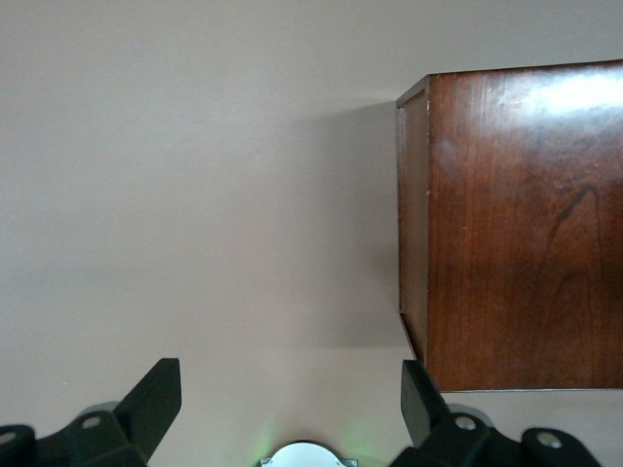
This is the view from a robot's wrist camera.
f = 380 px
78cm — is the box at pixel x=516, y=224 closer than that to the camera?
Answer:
yep
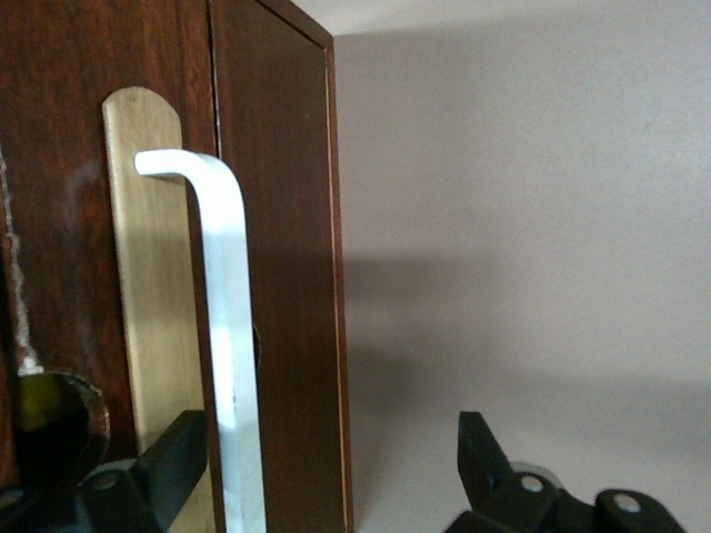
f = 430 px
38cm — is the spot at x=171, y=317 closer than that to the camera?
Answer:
yep
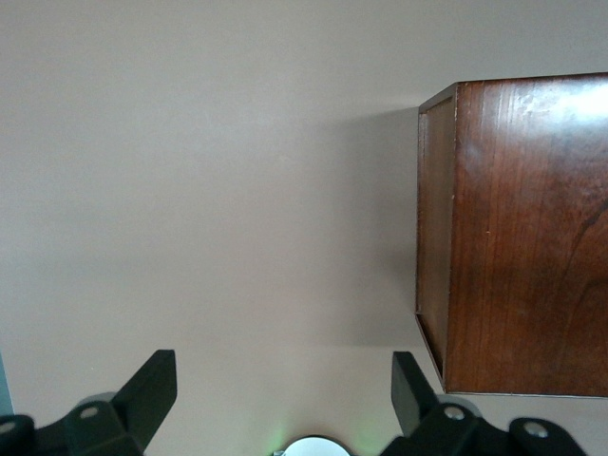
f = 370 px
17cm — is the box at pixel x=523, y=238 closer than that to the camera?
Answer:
nope
